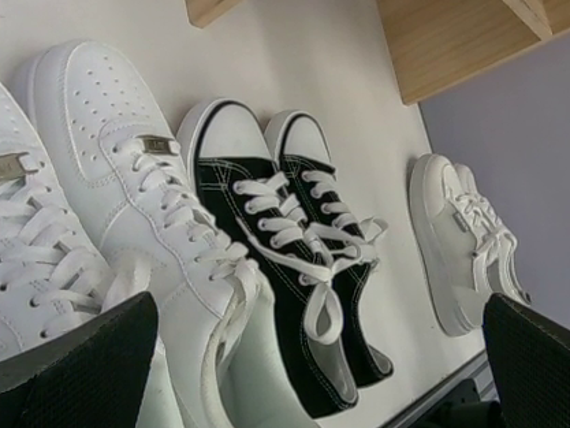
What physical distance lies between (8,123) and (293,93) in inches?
13.31

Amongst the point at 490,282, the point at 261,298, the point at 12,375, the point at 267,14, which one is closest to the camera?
the point at 12,375

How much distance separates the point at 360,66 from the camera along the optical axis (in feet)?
2.27

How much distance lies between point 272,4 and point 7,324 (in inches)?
18.18

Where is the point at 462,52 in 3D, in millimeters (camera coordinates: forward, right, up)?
(691, 232, 210)

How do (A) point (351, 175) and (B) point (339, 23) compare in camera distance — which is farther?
(B) point (339, 23)

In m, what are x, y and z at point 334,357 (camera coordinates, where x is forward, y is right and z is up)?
(0.377, 0.035, -0.102)

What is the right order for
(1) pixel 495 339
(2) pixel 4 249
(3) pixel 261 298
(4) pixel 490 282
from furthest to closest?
(4) pixel 490 282 → (3) pixel 261 298 → (2) pixel 4 249 → (1) pixel 495 339

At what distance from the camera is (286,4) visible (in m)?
0.60

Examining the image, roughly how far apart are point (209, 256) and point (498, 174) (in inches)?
26.67

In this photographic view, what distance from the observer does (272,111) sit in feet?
1.72

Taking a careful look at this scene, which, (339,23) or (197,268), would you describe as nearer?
(197,268)

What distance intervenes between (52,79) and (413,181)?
1.609 feet

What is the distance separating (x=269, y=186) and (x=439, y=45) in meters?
0.43

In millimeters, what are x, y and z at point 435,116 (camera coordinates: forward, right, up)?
(857, 243, 156)

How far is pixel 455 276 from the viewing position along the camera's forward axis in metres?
0.65

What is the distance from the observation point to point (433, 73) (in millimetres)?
721

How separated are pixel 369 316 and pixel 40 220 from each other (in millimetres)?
380

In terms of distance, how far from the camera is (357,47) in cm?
70.2

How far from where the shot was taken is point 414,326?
2.016 feet

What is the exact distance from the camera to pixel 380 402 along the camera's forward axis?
52.0 cm

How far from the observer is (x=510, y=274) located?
26.78 inches
